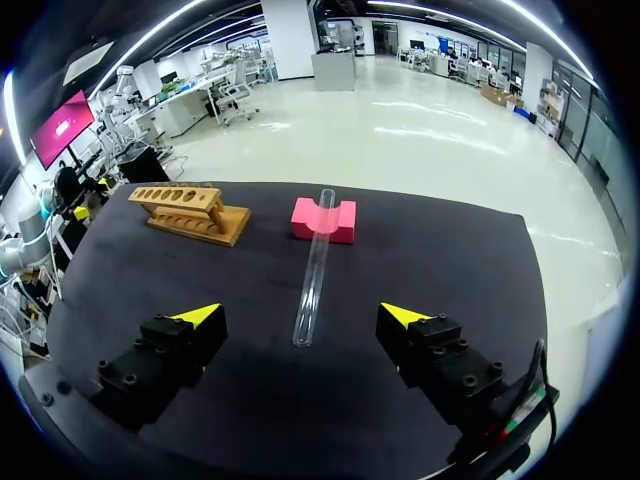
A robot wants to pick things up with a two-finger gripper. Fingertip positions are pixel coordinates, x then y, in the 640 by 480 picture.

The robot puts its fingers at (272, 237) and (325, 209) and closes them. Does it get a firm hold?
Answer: No

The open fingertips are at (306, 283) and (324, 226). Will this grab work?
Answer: No

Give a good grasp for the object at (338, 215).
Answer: [[291, 233], [357, 227]]

